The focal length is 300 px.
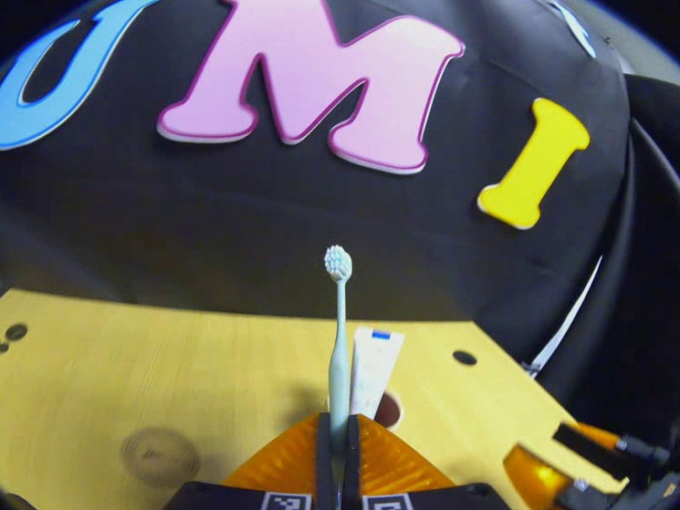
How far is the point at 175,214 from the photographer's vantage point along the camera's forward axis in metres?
0.344

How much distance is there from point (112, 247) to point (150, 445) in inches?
12.16

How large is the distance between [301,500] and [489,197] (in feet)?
1.682

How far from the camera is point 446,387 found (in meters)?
0.434

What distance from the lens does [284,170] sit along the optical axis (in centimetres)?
35.7

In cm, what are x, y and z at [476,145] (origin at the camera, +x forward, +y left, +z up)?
(39.3, -21.0, 20.1)

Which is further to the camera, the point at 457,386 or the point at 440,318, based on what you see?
the point at 440,318

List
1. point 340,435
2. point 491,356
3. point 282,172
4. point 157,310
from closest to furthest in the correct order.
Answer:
point 340,435 < point 282,172 < point 157,310 < point 491,356

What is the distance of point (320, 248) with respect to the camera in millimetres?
429

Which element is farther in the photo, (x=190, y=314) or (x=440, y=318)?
(x=440, y=318)

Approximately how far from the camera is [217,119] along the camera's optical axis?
0.295 meters

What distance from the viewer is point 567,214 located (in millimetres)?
504

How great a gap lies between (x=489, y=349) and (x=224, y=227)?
60.7cm

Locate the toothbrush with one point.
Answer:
(339, 347)

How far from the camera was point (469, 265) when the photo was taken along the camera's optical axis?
1.709ft

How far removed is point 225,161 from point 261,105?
0.298 ft

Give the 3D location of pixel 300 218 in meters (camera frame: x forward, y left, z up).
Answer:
(0.397, 0.054, 0.058)

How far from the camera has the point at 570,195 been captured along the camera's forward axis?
0.479 metres
